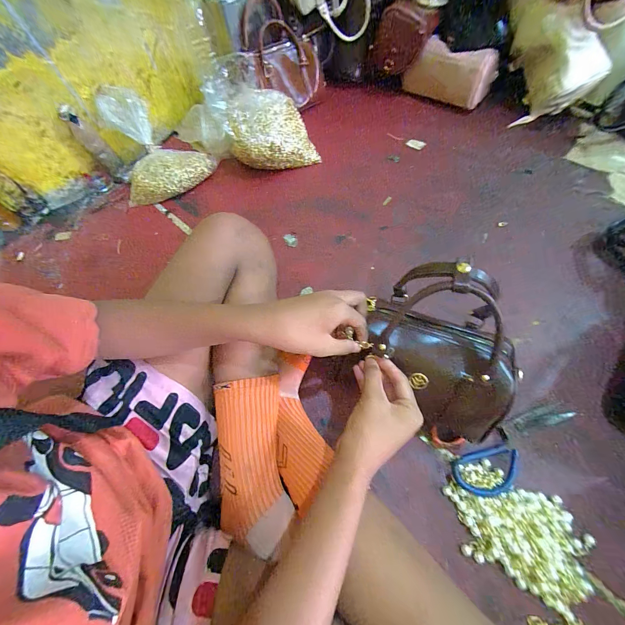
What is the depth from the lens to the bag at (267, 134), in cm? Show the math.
Opposite edges: (230, 148), (316, 148)
Physical size parallel to the image plane ≈ 21.1 cm
Size in pixels = 316 − 230 = 86 px
Focal length ≈ 280 px
Distance from the camera = focal length × physical size ÷ size in pixels = 280 × 21.1 ÷ 86 = 68.7 cm
